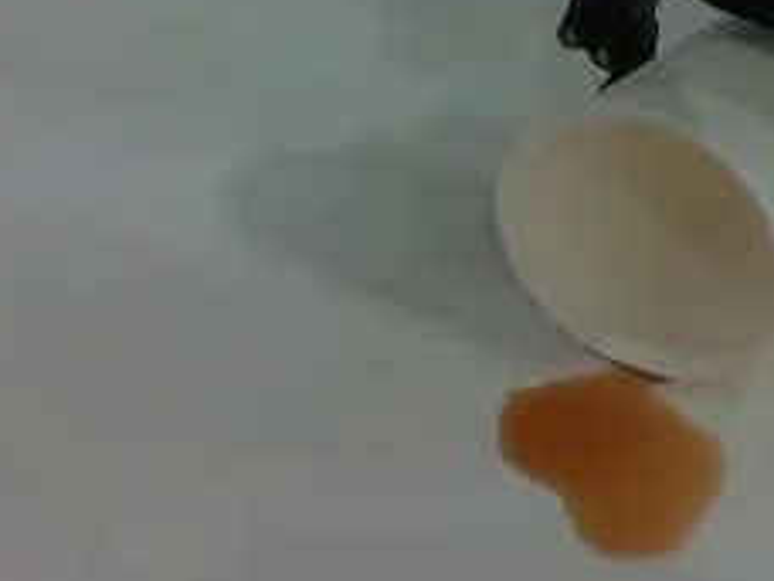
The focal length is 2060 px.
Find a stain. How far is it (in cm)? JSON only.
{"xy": [619, 467], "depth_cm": 46.3}
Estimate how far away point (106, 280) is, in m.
0.505
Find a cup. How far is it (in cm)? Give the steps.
Position in the image: (660, 225)
Edge pixels: (621, 81), (770, 348)
Apparent span = √((770 - 621)² + (348 - 81)²) = 306 px
Physical span ≈ 6.9 cm
Depth = focal length · physical span / apparent span = 2060 · 6.9 / 306 = 46.5 cm
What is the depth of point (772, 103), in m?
0.465
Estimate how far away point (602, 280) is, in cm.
47.6
